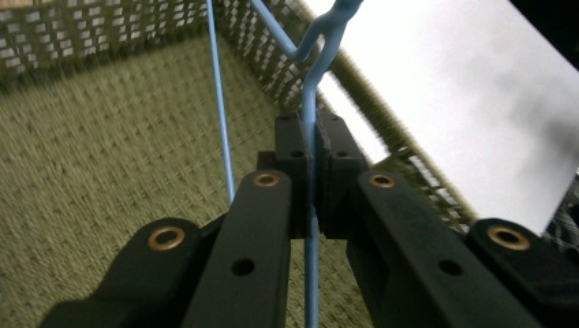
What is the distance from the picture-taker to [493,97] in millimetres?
442

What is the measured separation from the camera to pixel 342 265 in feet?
0.867

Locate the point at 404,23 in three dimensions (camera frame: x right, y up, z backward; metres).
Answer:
(0.171, 0.209, -0.439)

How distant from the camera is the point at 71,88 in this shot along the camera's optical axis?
24.8 centimetres

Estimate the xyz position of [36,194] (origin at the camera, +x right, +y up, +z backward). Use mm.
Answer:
(-183, -22, -212)

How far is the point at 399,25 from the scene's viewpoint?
0.434 m

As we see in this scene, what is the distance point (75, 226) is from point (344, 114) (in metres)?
0.269

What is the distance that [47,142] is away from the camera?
0.746 ft

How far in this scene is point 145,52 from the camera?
0.282m

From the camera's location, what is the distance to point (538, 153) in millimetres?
428

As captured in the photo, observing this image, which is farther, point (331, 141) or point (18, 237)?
point (18, 237)

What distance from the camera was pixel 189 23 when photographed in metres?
0.303

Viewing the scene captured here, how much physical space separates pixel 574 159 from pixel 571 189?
6.0 cm

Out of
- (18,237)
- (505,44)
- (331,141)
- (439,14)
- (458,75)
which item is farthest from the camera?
(505,44)

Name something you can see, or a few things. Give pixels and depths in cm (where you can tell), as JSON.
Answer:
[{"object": "basket floor", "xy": [101, 178], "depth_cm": 23.0}, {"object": "blue wire", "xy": [312, 103]}]

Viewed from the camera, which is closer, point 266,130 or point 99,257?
point 99,257

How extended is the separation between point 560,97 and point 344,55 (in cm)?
52.4

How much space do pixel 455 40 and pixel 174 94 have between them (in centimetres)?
43.8
